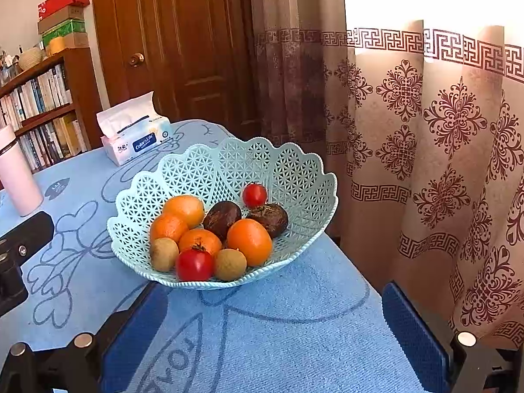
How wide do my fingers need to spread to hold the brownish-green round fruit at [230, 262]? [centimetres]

2.4 cm

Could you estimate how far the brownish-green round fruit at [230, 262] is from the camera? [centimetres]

19.8 cm

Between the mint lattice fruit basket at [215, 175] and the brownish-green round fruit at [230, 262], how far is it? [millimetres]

154 mm

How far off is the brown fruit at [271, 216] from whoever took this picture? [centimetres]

25.2 cm

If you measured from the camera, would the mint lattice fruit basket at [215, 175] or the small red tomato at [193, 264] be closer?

the small red tomato

